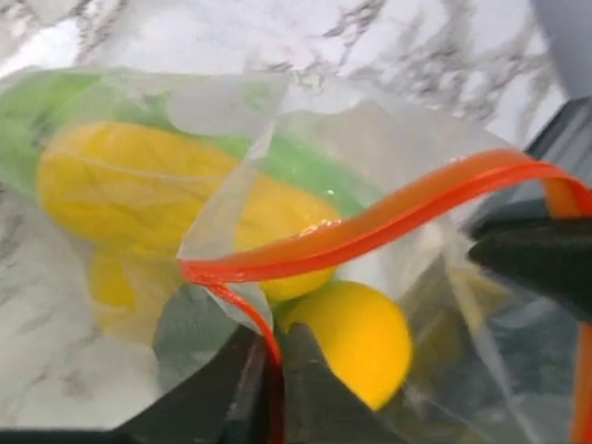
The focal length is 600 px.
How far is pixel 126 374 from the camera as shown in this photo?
0.357m

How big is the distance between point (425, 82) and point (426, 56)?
2.2cm

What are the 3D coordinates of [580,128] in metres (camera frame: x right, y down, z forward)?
(0.312, -0.102, 0.662)

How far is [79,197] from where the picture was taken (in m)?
0.226

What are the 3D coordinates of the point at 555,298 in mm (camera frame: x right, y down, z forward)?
(73, 22, 166)

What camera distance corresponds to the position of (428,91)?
1.686 feet

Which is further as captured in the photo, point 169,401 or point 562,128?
point 562,128

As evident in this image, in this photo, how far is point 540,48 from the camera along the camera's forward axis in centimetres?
61.3

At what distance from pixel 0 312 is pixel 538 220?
10.90 inches

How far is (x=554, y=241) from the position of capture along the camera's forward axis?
148 mm

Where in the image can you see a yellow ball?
(359, 338)

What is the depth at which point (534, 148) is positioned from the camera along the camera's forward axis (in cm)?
61.2

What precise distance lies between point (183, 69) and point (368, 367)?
0.216 m

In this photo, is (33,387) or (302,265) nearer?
(302,265)

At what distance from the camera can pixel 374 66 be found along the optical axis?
0.477m

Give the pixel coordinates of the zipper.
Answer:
(389, 215)

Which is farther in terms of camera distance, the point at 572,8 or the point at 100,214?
the point at 572,8

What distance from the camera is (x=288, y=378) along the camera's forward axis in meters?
0.102
